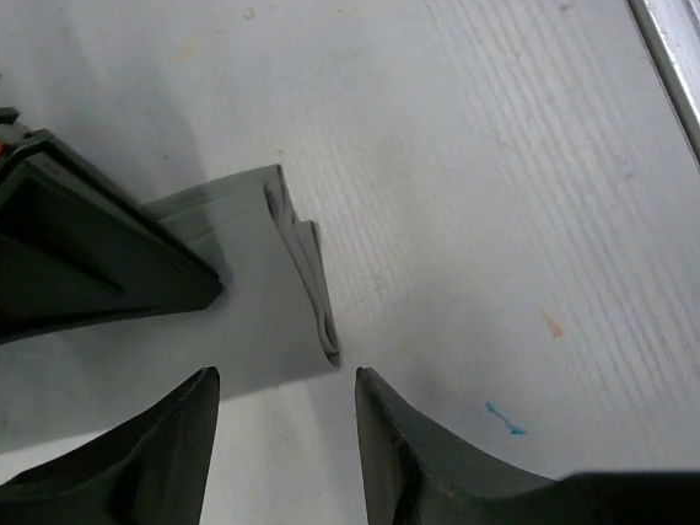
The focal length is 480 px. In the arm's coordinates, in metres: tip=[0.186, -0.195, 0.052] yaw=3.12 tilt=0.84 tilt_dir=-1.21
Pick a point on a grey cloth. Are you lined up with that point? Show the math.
Grey cloth: at (28, 391)
Spot straight below the gripper: (335, 351)
Gap right in the image ≈ -0.166 m
Gap up in the image ≈ -0.034 m
Image right, in the arm's axes = (cos(yaw), sin(yaw)) = (cos(3.12), sin(3.12)) = (-1.000, 0.022)
Image up, in the arm's axes = (-sin(yaw), cos(yaw)) = (-0.022, -1.000)
Move = gap right * image right + gap up * image up = -0.166 * (-1.000, 0.022) + (-0.034) * (-0.022, -1.000) = (0.167, 0.030) m
New position = tip + move = (0.186, -0.195) + (0.167, 0.030) = (0.353, -0.165) m
Length of the move = sqrt(0.167^2 + 0.030^2) = 0.170 m
Lined up (within 0.02 m)? 0.170 >= 0.02, so no
